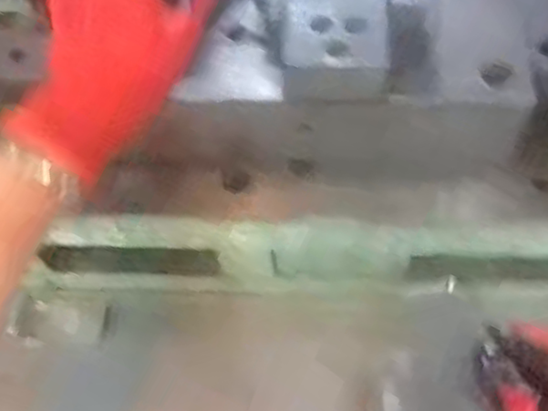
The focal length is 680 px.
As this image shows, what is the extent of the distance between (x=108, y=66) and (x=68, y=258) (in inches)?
9.68

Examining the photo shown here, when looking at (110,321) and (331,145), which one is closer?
(331,145)

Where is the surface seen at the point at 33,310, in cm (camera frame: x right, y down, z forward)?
(-18.8, 8.2, 54.0)

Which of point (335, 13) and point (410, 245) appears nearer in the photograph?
point (335, 13)

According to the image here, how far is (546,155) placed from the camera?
445 millimetres

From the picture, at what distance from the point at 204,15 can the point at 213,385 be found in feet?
1.045

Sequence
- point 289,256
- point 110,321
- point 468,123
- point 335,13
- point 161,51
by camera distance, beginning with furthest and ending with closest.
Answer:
point 110,321 → point 289,256 → point 468,123 → point 335,13 → point 161,51

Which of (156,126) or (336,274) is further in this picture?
(336,274)

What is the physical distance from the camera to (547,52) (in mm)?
437

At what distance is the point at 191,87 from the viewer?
0.422 m

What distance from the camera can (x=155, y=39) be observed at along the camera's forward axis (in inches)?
13.97

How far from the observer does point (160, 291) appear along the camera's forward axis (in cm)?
57.6

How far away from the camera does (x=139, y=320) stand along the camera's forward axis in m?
0.572

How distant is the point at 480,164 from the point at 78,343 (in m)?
0.340

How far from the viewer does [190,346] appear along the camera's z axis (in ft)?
1.882

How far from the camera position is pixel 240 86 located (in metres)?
0.430

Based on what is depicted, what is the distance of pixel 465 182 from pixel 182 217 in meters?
0.194

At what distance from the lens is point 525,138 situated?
0.444m

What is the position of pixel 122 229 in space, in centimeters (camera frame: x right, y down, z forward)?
(-10.5, 1.6, 47.4)

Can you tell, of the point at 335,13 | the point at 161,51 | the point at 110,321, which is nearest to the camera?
the point at 161,51

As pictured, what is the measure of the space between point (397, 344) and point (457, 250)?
99mm

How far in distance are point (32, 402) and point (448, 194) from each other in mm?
350

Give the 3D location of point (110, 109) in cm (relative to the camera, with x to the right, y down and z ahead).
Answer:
(-8.5, -5.0, 35.5)
